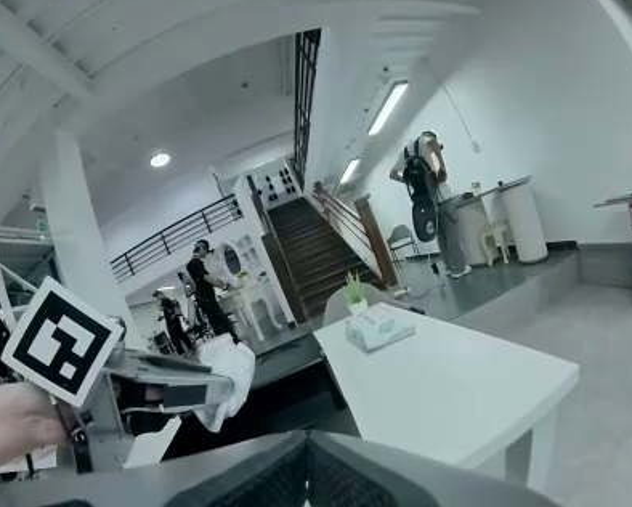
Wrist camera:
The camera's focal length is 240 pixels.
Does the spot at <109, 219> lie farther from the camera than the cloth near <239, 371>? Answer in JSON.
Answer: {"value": true}
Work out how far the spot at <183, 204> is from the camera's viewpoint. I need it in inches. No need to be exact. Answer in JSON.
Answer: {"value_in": 276}
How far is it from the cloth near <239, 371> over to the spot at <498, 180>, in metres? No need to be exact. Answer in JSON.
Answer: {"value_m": 3.22}
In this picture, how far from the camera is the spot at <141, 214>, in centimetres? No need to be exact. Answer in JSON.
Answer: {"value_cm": 669}
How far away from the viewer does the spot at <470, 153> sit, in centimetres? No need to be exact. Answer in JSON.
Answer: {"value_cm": 270}
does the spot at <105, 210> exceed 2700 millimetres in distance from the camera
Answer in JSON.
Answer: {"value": true}
